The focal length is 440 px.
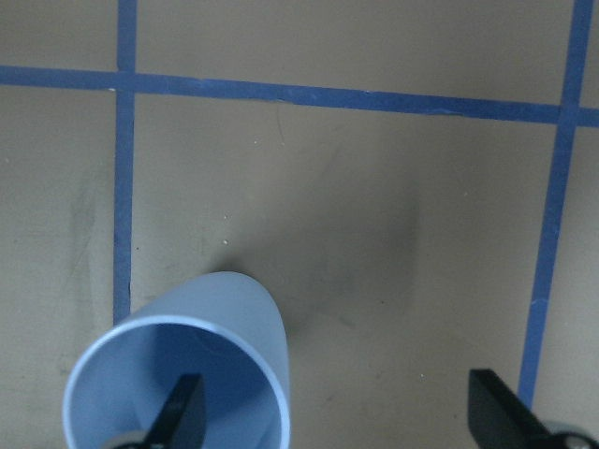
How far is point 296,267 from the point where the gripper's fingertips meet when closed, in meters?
0.091

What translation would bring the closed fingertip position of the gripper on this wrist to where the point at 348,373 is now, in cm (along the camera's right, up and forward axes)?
(1.6, -2.9, 9.2)

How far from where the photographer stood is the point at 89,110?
23.2 centimetres

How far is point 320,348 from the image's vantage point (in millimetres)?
250

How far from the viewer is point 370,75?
0.226 m

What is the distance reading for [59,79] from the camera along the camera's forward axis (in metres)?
0.230

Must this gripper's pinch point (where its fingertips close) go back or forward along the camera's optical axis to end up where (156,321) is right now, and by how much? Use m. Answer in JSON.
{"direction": "back", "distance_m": 0.021}

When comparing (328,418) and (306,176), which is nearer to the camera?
(306,176)

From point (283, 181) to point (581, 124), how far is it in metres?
0.160

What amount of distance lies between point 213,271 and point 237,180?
5.3 centimetres

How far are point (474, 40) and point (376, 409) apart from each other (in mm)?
210

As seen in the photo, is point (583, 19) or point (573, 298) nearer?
point (583, 19)

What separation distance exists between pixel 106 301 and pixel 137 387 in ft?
0.242

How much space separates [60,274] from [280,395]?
0.557ft

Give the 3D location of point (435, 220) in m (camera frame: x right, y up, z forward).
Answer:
(0.073, 0.002, 0.237)

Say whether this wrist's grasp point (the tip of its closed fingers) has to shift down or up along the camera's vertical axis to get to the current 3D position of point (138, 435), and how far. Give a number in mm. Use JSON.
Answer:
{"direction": "down", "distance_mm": 25}

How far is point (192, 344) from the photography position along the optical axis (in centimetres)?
24.5

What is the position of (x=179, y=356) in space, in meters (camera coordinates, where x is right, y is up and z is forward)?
(-0.065, -0.070, 0.231)

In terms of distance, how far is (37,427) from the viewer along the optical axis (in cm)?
26.3

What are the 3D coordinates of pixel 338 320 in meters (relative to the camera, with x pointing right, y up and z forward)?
(0.021, -0.054, 0.247)

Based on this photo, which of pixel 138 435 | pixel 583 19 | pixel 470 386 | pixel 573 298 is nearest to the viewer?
pixel 470 386

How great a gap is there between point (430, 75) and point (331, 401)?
0.624ft

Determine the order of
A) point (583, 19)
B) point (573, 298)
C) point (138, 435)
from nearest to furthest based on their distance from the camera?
point (138, 435) < point (583, 19) < point (573, 298)

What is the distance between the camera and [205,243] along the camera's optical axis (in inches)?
9.54

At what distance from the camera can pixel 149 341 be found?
0.698 feet

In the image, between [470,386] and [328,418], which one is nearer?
[470,386]

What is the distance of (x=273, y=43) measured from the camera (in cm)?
22.5
